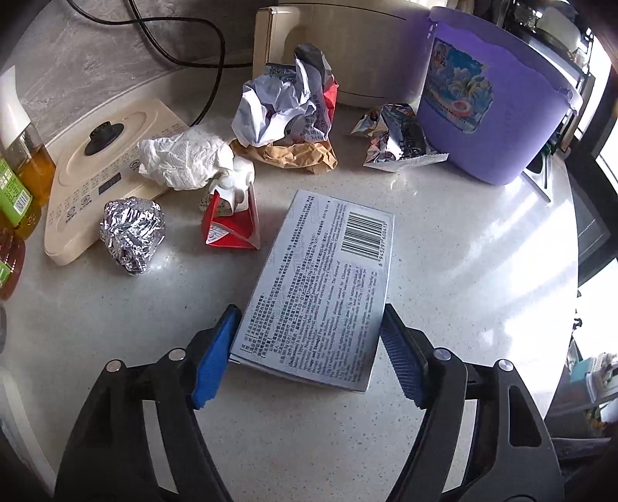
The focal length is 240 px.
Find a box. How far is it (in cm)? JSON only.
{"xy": [312, 319], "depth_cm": 10.1}
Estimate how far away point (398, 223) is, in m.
0.166
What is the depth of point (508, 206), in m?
0.197
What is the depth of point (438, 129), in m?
0.202
